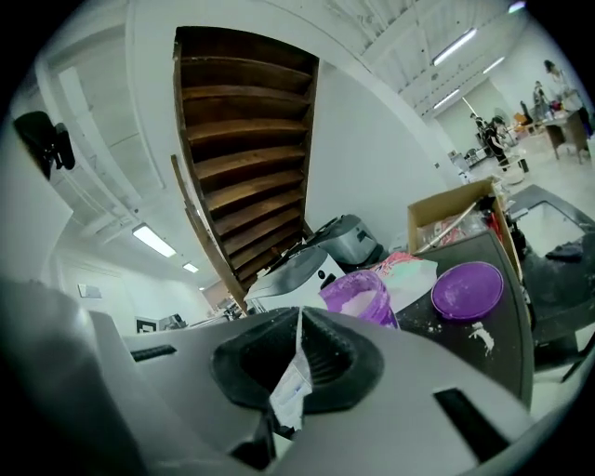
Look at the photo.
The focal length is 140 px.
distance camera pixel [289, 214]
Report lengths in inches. 76.9 in
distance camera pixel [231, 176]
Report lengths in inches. 42.5 in
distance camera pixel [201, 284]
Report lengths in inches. 143.2 in
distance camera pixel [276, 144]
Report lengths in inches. 50.1 in
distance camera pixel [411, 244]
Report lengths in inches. 26.8 in
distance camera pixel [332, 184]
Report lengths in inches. 60.9 in
